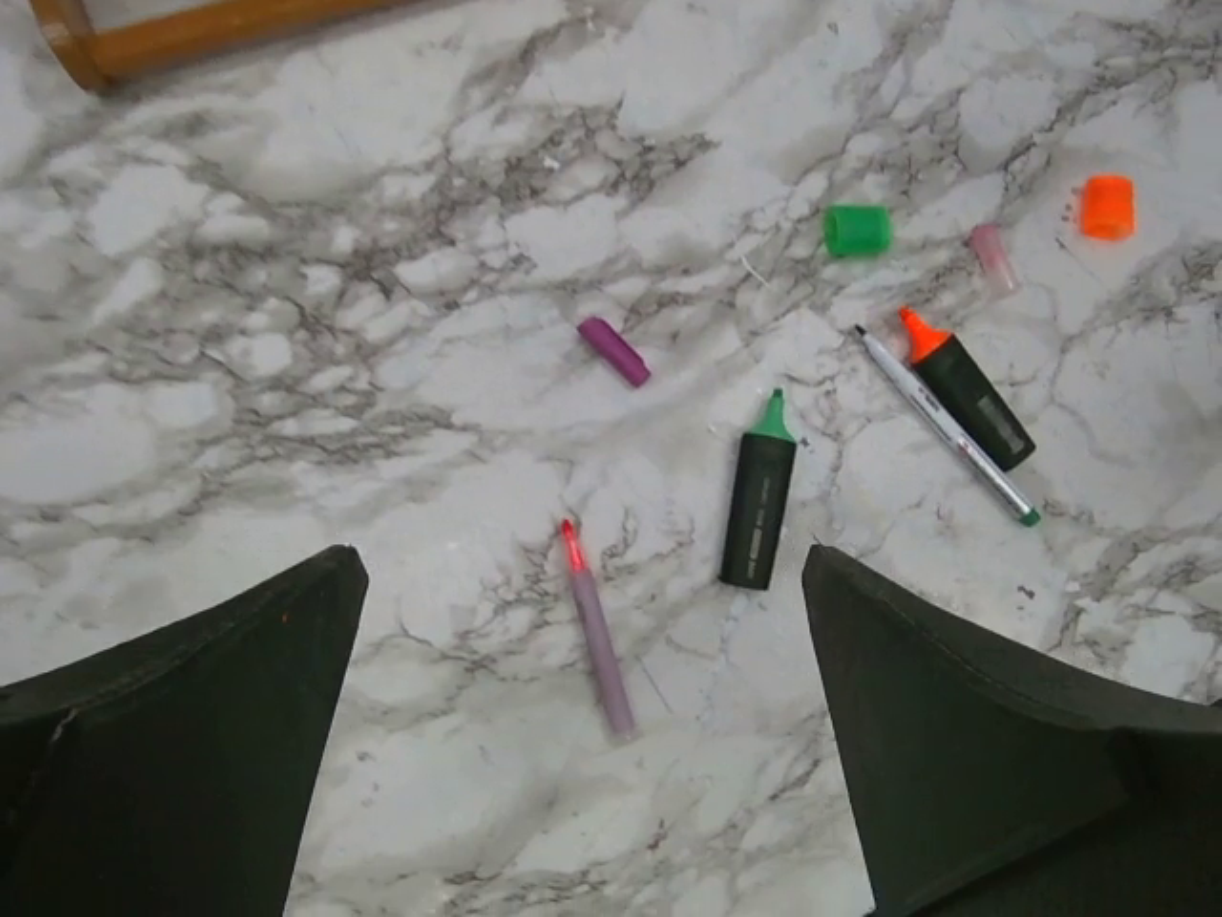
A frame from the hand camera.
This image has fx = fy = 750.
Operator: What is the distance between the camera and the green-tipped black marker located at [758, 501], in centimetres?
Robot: It's 35.7 cm away.
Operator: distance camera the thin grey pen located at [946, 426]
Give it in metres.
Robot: 0.381 m.
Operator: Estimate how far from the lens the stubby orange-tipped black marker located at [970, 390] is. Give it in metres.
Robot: I'd estimate 0.379 m.
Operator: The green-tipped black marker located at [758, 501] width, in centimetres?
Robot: About 2.6 cm.
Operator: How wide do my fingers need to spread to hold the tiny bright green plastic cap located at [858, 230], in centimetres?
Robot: 3.4 cm wide.
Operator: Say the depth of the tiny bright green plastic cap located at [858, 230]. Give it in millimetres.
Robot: The tiny bright green plastic cap located at [858, 230] sits about 389 mm away.
